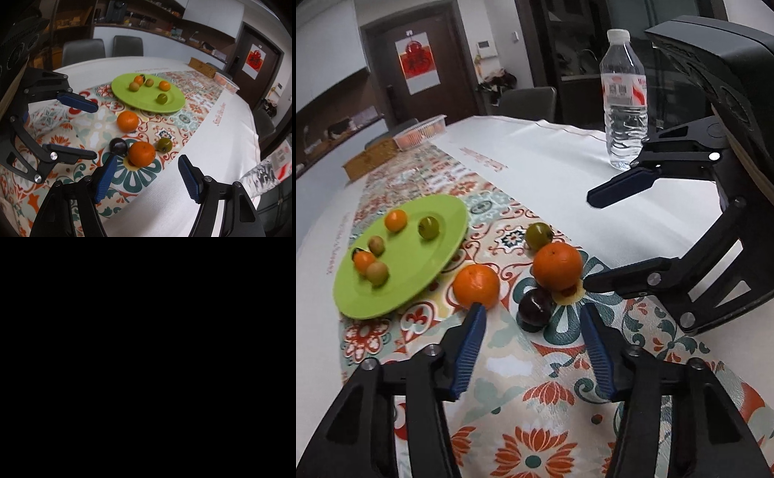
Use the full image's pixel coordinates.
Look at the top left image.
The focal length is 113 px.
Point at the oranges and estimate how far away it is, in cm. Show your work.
Location: (127, 121)
Edges: (119, 129), (135, 113)
Span in the image = √((135 − 119)² + (129 − 113)²) = 23 px
True span ≈ 4.0 cm
Distance = focal length × true span / span in the image = 113 × 4.0 / 23 = 19.7 cm
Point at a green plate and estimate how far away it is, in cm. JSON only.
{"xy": [175, 107], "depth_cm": 27.2}
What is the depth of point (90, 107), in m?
0.14
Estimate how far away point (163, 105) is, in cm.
28.9
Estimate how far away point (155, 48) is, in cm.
130.8
